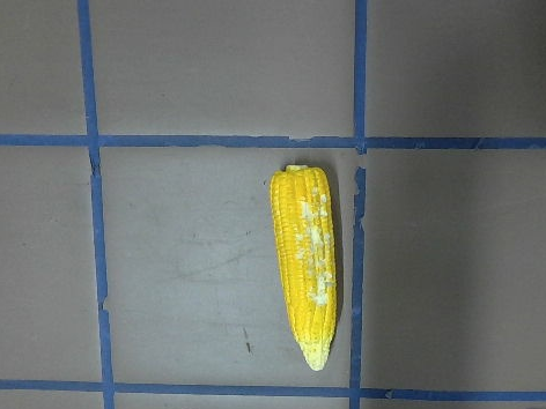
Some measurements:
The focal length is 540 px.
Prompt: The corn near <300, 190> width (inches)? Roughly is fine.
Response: 2 inches

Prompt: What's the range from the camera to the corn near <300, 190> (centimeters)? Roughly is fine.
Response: 45 centimeters

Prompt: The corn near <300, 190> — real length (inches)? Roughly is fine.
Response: 7 inches

